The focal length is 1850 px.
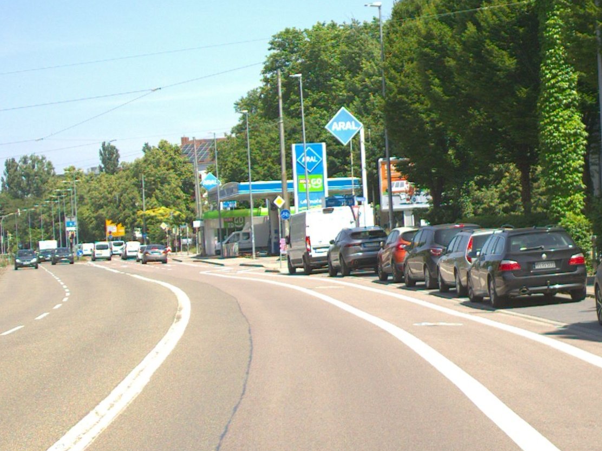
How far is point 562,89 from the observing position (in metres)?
48.9

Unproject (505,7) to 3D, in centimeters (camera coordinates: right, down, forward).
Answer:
(550, -582, 4994)

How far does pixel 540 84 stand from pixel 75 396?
1326 inches

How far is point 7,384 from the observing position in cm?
2033

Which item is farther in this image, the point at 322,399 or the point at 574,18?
the point at 574,18

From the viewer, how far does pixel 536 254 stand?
34.7m

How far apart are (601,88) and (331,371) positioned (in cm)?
3083

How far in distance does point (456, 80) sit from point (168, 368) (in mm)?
37571

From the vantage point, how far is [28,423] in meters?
15.7

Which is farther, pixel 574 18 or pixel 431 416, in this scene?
pixel 574 18

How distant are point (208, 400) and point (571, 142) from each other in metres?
33.1

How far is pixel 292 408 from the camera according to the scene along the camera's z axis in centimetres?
1569

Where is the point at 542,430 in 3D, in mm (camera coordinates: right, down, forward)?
(1846, 1562, 14146)

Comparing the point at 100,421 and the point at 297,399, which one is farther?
the point at 297,399

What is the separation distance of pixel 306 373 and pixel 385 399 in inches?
110

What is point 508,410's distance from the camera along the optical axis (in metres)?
15.6

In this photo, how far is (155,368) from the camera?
20672 millimetres

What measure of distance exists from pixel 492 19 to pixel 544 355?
30.2 meters

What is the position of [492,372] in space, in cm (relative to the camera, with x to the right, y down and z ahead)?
(199, 152, 1920)

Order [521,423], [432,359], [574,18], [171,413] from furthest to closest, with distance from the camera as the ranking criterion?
[574,18] > [432,359] > [171,413] > [521,423]

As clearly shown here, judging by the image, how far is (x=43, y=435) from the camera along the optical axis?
47.6ft

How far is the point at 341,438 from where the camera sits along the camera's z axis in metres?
13.5

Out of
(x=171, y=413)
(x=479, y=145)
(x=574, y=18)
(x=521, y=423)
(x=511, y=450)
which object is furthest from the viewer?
(x=479, y=145)
